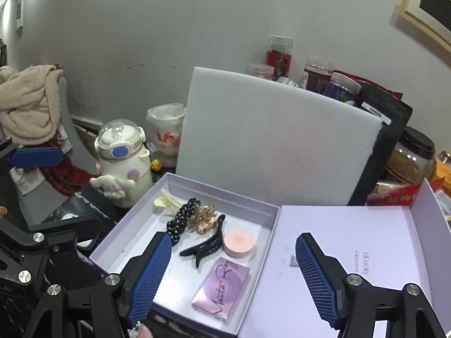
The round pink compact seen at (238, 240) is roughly 4.8 cm across.
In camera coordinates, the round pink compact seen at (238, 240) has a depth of 33.6 cm.
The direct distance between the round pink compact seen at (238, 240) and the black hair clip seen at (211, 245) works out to 4.4 cm.
